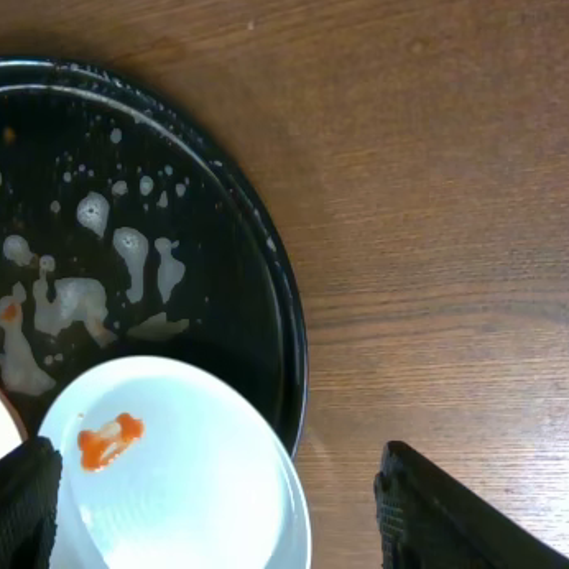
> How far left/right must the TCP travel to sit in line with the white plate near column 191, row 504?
Approximately 1.5 cm to the left.
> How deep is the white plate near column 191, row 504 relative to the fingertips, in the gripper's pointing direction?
Looks like 17.0 cm.
